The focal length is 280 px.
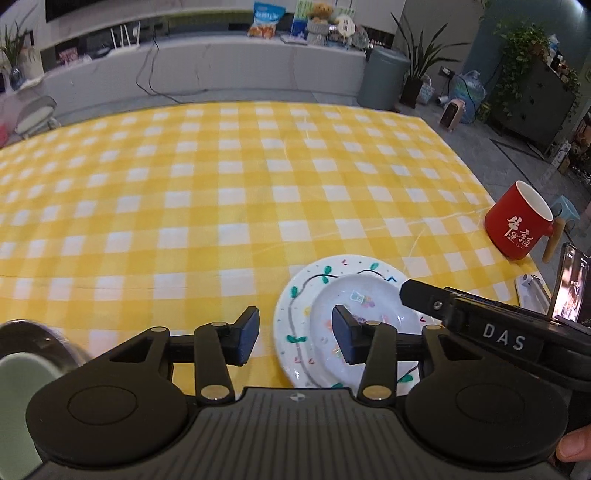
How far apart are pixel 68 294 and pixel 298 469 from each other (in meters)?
0.262

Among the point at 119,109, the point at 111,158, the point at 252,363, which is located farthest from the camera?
the point at 119,109

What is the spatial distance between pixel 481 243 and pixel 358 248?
0.632ft

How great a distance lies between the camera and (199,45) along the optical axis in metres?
1.080

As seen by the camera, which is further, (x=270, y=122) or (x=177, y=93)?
(x=177, y=93)

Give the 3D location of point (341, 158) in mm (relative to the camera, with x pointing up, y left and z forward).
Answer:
(125, -62, 370)

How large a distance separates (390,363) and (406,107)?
1.930 m

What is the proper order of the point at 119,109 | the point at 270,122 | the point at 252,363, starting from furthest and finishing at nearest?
the point at 119,109, the point at 270,122, the point at 252,363

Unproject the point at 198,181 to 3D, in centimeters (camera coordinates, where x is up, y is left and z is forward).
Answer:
(7.6, 11.3, 29.9)

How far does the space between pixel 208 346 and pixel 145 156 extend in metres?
0.329

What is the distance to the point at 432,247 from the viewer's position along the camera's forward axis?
0.295m

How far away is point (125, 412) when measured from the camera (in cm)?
4.5

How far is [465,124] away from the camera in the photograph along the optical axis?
171.5 cm

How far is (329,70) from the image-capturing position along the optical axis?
134.8 cm

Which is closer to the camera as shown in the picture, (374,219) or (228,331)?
(228,331)

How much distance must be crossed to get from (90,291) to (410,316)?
284mm

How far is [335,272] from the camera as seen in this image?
23.4 cm

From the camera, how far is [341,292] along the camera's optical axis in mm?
225

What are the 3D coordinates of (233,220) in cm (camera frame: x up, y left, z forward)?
(2.7, 6.4, 27.3)

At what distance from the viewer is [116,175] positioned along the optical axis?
0.287m

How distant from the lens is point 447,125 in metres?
1.475

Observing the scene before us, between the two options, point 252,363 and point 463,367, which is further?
point 252,363

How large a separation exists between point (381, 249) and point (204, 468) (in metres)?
0.268
